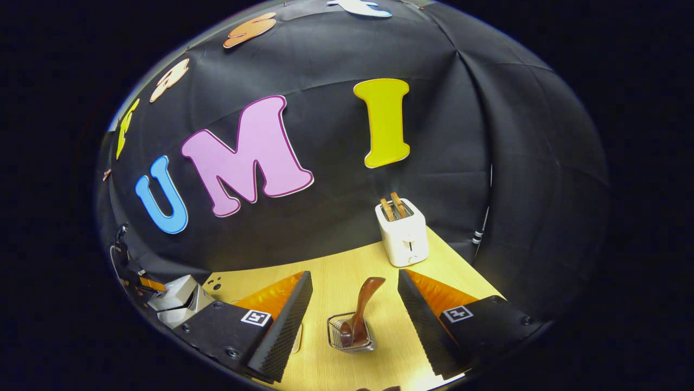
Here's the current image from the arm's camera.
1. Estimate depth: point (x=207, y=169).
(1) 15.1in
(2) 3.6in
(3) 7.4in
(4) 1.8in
1
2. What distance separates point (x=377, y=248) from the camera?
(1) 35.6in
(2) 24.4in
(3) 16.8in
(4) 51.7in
2
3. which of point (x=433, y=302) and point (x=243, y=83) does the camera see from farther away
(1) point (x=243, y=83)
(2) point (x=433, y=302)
1
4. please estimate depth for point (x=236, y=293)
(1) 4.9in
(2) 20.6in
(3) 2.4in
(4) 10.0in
2
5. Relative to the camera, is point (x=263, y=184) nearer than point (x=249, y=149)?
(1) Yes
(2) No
2
